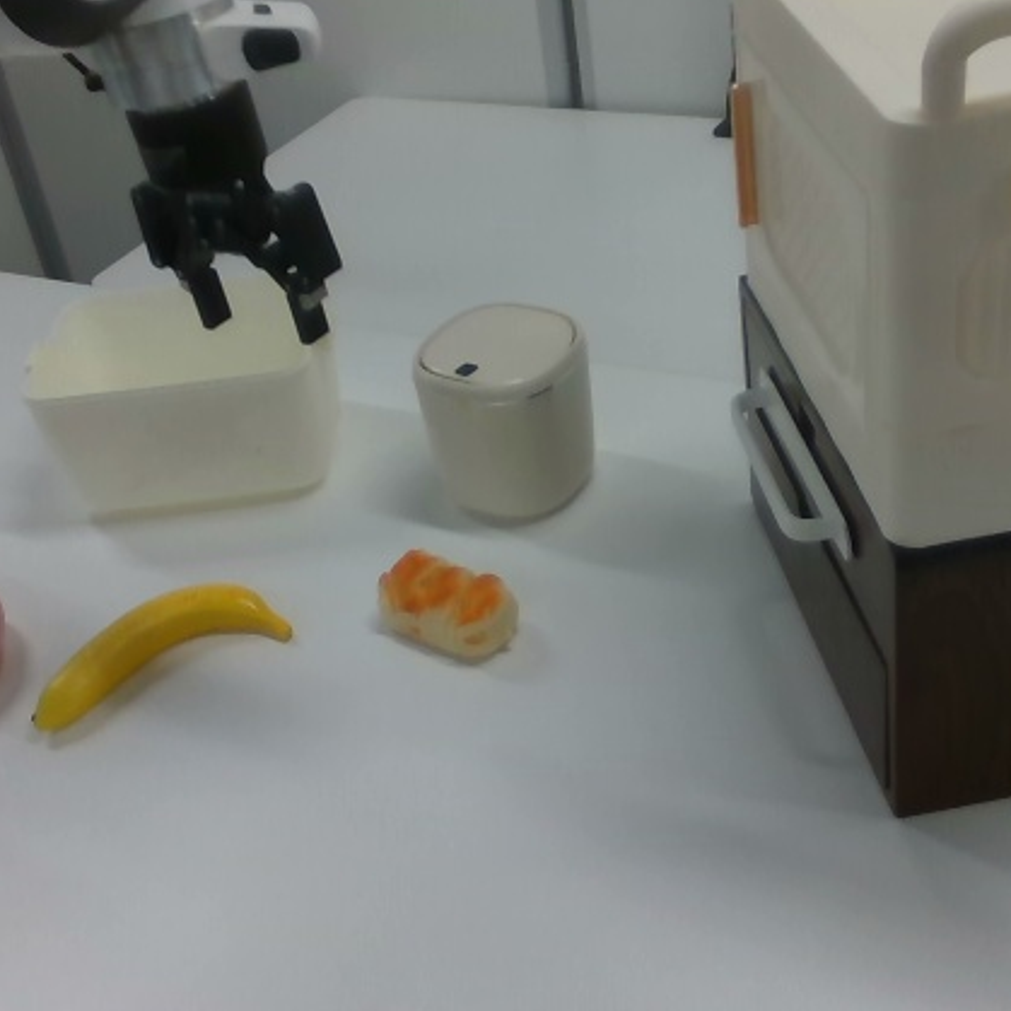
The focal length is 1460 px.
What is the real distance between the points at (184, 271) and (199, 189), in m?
0.098
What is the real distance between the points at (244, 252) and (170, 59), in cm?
12.8
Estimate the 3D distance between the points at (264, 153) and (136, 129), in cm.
7.7
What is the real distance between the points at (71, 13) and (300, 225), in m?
0.189
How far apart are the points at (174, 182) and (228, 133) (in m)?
0.044
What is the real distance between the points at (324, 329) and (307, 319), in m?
0.014
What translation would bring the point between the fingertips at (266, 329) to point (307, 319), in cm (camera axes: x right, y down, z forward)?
3.3, -0.3, -4.2
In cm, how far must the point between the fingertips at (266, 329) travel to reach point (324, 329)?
5.5
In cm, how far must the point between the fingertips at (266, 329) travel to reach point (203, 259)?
6.4
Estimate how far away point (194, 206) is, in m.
0.919
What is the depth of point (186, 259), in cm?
94.4
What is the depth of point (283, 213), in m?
0.872
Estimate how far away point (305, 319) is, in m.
0.924
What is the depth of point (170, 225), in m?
0.964
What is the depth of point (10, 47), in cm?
75.7
